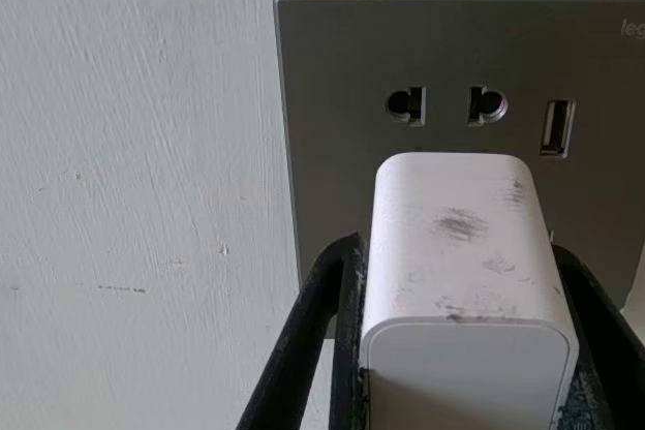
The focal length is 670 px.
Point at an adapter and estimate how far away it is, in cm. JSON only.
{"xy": [465, 320], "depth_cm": 8.9}
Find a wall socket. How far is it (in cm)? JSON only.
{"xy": [488, 62], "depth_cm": 13.7}
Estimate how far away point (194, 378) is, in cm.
19.7
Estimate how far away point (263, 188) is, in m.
0.160
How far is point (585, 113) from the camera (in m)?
0.144
